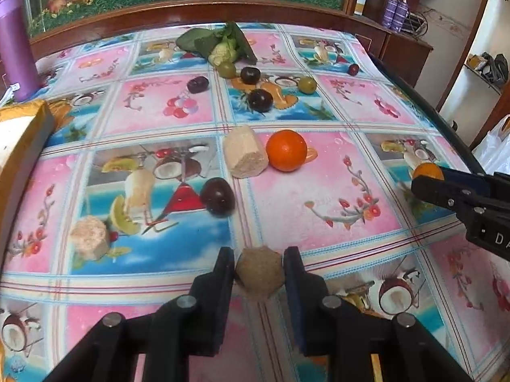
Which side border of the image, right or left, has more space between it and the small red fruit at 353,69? left
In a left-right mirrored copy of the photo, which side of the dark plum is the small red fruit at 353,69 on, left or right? left
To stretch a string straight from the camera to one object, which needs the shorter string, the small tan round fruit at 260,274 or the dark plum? the small tan round fruit
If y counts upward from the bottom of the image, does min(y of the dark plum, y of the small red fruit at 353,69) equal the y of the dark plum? yes
